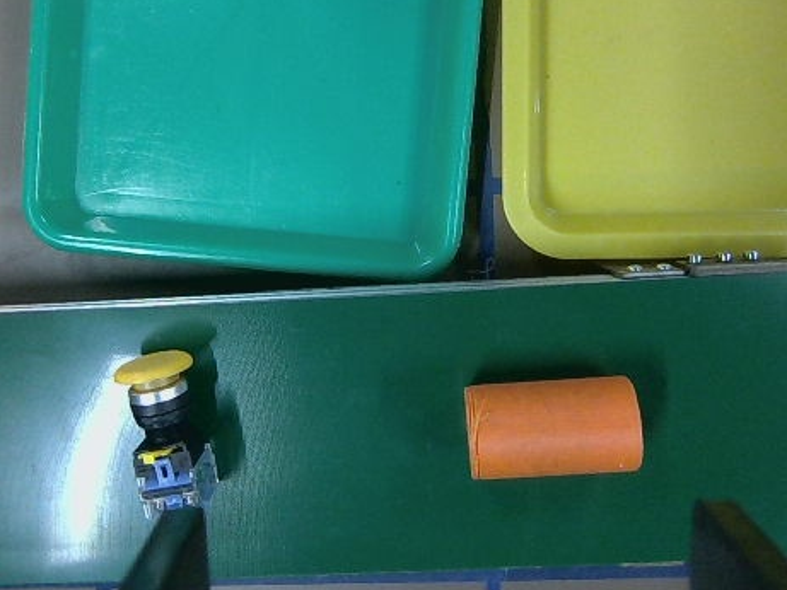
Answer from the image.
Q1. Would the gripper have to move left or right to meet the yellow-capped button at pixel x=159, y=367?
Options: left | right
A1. left

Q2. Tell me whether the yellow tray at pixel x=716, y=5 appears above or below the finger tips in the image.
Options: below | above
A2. above

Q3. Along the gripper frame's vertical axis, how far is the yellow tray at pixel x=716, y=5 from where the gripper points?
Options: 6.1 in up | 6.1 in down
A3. 6.1 in up

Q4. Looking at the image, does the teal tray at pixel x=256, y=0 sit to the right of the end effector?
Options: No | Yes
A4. No

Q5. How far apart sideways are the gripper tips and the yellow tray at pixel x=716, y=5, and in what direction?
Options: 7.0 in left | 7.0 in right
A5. 7.0 in right

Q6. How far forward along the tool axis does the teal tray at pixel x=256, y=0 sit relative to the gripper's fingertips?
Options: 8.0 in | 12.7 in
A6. 12.7 in

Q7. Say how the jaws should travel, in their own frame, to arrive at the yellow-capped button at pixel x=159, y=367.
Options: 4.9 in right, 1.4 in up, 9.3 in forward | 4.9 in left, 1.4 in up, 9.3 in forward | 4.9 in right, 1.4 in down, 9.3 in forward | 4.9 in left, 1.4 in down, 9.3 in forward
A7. 4.9 in left, 1.4 in down, 9.3 in forward

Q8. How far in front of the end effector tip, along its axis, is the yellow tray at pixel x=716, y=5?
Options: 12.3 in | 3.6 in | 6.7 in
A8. 12.3 in

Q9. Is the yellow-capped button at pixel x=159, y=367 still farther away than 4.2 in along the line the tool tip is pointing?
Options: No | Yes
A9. Yes

